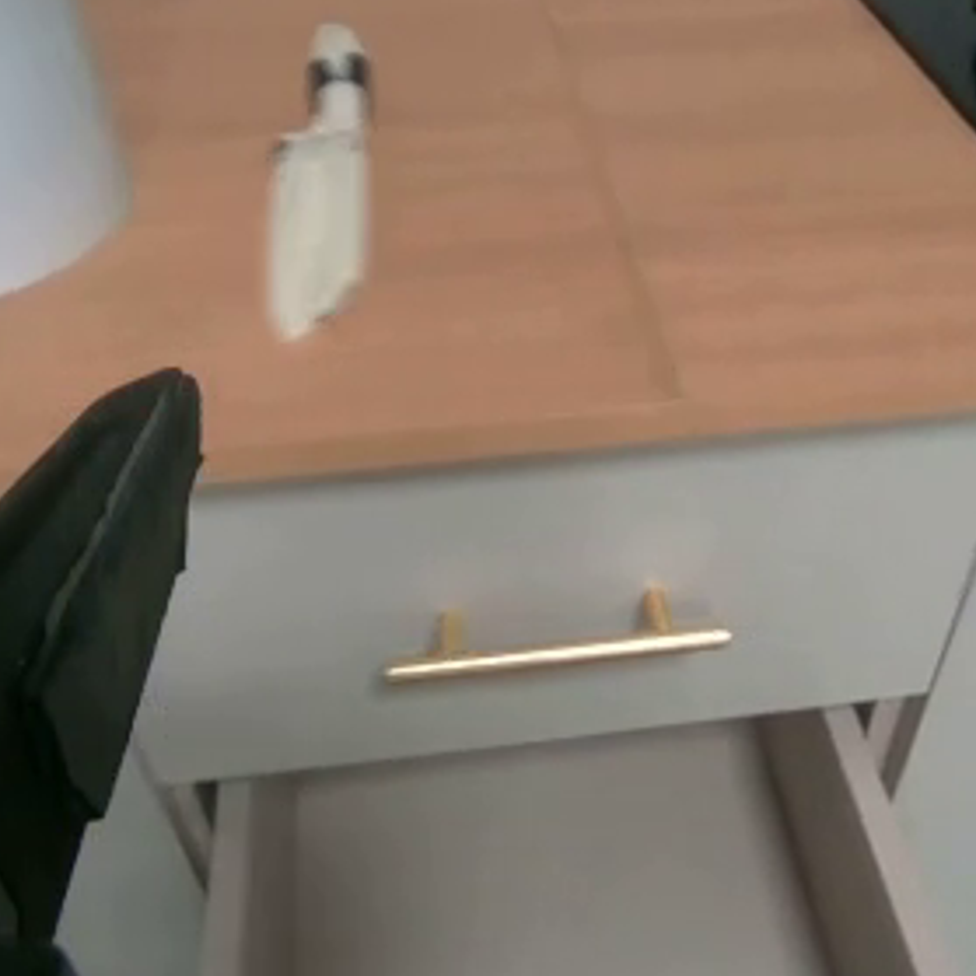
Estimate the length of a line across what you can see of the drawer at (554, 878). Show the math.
True size ≈ 29.7 cm
Endpoints: (211, 878), (914, 878)
Size in the image = 914 − 211 = 703 px
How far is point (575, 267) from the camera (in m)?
0.412
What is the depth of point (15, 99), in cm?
38.4
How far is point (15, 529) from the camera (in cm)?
9.6
